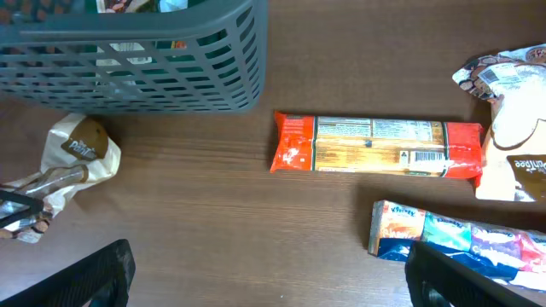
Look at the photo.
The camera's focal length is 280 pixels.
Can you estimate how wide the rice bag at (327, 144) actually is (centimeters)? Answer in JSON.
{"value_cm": 7.6}
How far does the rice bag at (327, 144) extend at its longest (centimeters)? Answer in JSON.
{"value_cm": 27.7}
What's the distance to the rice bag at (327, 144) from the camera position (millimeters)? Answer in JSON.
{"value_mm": 398}
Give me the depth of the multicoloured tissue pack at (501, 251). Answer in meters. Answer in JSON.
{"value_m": 0.320}
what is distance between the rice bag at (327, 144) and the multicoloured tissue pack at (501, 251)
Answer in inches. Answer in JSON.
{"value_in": 9.5}
